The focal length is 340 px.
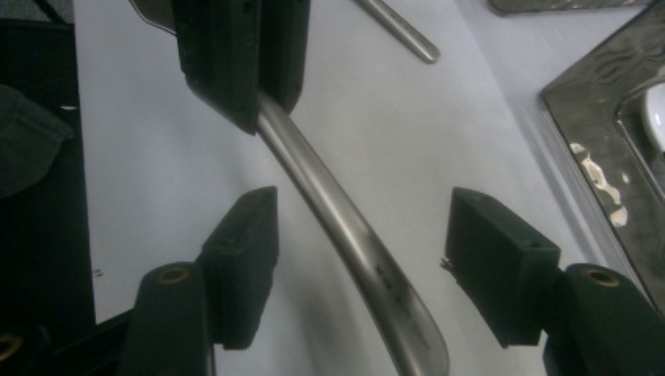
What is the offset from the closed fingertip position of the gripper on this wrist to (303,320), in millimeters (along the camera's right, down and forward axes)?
(-20, 45, 20)

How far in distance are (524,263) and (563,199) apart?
0.149 metres

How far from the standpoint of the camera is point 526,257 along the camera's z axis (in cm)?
6.8

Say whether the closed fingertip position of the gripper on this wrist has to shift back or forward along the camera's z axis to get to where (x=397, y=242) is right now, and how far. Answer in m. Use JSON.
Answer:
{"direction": "forward", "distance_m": 0.042}

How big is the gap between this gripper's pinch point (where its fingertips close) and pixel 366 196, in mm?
47

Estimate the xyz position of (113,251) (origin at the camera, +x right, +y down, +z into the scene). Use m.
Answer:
(-0.080, 0.023, 0.125)

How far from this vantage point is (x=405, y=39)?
200 mm

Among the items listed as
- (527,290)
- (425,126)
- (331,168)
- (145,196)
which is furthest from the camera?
(425,126)

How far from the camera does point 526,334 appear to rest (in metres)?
0.073

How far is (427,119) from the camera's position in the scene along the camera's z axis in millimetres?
184

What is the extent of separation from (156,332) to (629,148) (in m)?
0.215

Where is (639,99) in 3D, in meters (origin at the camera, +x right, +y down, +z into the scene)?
(0.146, -0.042, 0.161)

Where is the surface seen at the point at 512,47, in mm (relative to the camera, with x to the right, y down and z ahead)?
(118, -92, 222)

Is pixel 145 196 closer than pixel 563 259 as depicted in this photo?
Yes

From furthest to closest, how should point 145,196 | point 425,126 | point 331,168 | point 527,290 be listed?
point 425,126
point 331,168
point 145,196
point 527,290

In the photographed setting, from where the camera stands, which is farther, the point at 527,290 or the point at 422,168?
the point at 422,168

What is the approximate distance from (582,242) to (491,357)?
8.6 cm

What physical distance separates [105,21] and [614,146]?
0.845 ft

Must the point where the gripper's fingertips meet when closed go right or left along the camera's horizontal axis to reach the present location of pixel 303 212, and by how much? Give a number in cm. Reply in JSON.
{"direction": "left", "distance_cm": 2.1}

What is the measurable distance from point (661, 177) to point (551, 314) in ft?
0.480

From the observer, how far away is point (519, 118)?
0.660ft

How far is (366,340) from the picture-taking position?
0.446 feet

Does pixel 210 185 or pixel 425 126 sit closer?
pixel 210 185

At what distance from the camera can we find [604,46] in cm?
17.1

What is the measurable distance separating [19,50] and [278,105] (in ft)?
0.919

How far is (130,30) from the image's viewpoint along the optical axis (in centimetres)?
15.9

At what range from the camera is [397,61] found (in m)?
0.194
